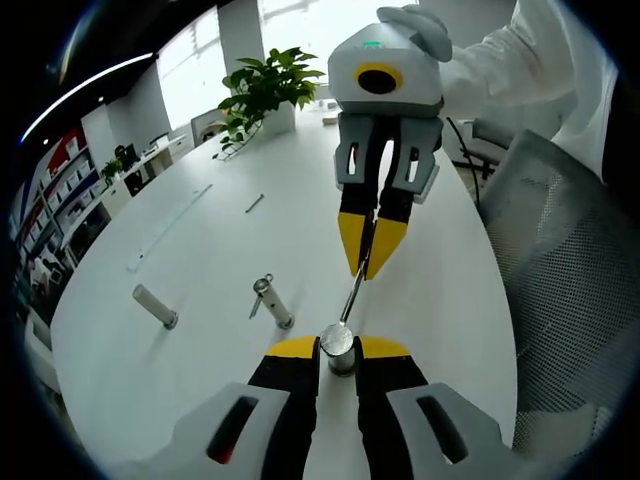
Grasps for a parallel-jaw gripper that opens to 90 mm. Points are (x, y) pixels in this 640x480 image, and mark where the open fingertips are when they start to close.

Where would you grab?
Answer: [[248, 324], [289, 299]]

